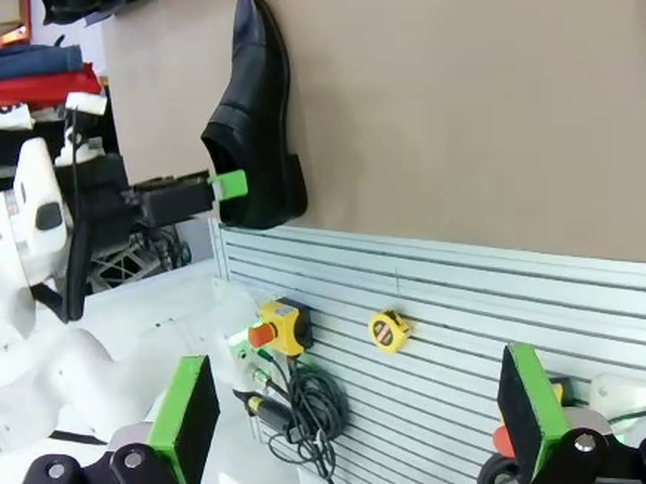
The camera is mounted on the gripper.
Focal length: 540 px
Input: What's the distance to point column 109, row 67 from the camera position? Answer in mm. A rough figure will do. Leave out the unit.
Output: 1010
Input: Can you tell how far point column 170, row 155 is from the camera? Answer in mm. A rough figure will do. Leave out the unit.
Output: 875
Input: is point column 129, row 262 further away than 8000 millimeters from cam
Yes or no?
Output: no
Input: What's the spatial distance between point column 129, row 262 and point column 109, row 67? Answer in mm. A rough figure will do. Leave out the unit.
Output: 2788
Input: how far is it point column 233, row 190 to point column 294, row 218
Answer in mm. A rough figure will do. Leave out the unit.
Output: 153
Input: Taking point column 233, row 190 as the closer one, how much farther is point column 385, row 256? Answer in mm. A rough figure will do. Leave out the unit.
Output: 244
Input: please estimate depth for point column 294, row 218
Answer in mm. A rough figure will do. Leave out the unit.
Output: 654
